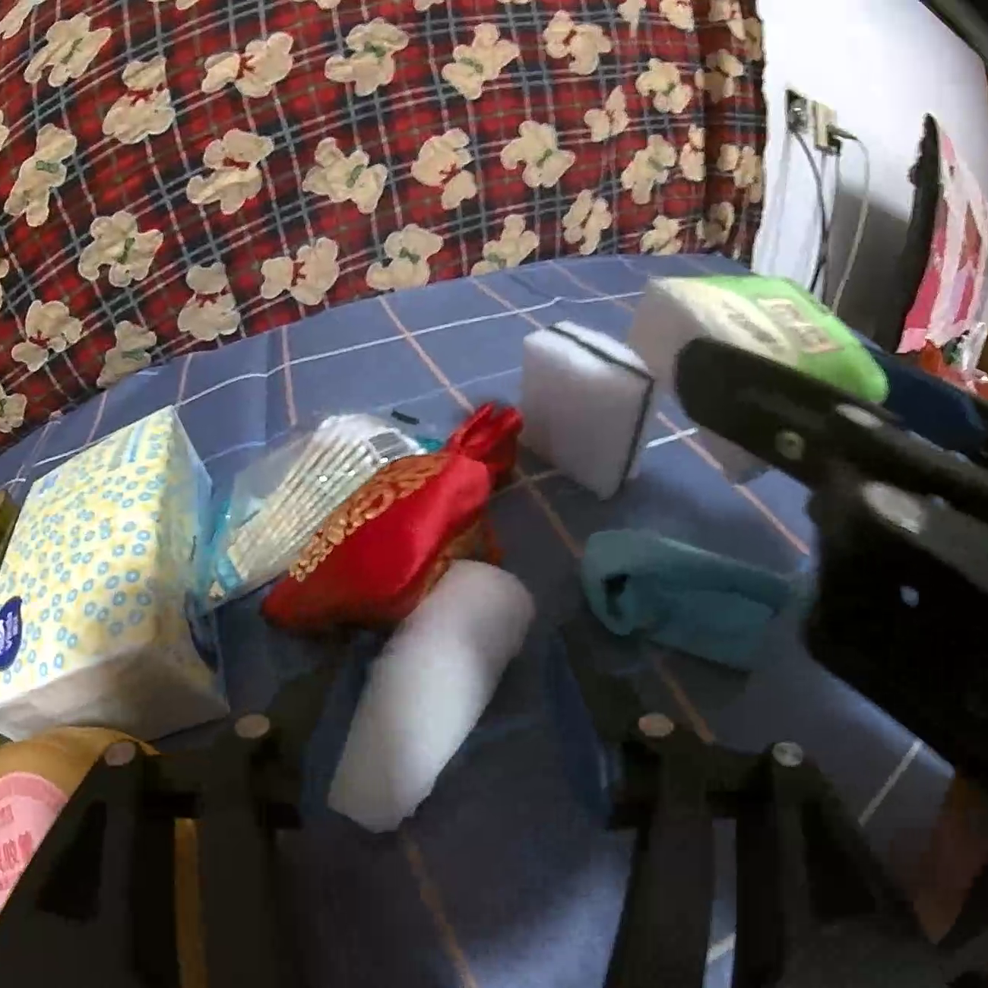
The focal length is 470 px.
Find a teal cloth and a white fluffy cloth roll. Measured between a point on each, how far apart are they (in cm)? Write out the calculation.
Teal cloth: at (707, 605), depth ~ 12.6 cm
White fluffy cloth roll: at (432, 681), depth ~ 10.7 cm
Offset across the image ~ 8.4 cm
Depth offset = 12.6 - 10.7 = 1.9 cm
Distance = sqrt(offset across the image**2 + depth offset**2) = sqrt(8.4**2 + 1.9**2) = 8.6 cm
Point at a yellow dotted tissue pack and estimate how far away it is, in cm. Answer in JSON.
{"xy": [90, 639], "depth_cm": 9.5}
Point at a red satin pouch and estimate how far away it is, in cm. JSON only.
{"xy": [391, 539], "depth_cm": 12.2}
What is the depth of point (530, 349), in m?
0.171
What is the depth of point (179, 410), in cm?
28.4
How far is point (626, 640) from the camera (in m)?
0.142
